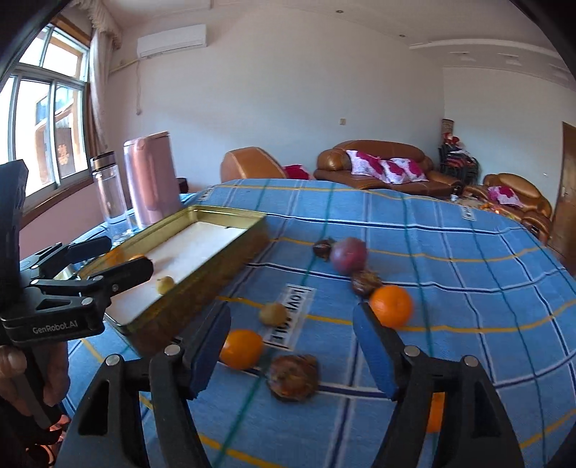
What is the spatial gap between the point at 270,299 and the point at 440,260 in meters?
0.28

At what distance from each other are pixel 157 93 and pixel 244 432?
2.80m

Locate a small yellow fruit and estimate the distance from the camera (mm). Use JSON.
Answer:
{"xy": [273, 313], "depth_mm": 213}

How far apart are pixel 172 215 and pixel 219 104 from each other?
2.30 meters

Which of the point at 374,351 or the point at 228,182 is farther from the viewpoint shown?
the point at 228,182

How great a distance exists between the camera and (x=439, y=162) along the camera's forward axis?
327.0cm

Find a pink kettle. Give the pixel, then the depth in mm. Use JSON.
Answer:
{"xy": [153, 176], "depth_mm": 396}

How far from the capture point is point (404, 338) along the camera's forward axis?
192mm

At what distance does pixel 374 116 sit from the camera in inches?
104.08

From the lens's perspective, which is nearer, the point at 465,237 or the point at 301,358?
the point at 301,358

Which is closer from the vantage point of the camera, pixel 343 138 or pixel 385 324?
pixel 385 324

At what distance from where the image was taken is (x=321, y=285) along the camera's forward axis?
27.6 cm

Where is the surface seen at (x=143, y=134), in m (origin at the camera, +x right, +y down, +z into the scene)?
(-1.654, -1.276, 1.823)

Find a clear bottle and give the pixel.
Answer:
(109, 194)

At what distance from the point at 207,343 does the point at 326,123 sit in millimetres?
2983

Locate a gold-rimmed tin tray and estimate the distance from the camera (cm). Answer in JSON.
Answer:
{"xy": [230, 248], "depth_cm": 27.9}

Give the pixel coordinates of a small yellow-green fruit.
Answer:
[165, 284]

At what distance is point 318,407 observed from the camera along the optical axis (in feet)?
0.46

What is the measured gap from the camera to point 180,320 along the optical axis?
211mm

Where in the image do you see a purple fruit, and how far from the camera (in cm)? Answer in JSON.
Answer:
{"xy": [349, 256], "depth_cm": 26.9}

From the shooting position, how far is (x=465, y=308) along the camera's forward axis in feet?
0.68

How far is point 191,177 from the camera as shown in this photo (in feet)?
7.54

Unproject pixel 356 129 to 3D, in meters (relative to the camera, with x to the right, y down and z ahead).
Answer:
(0.909, -1.647, 2.663)
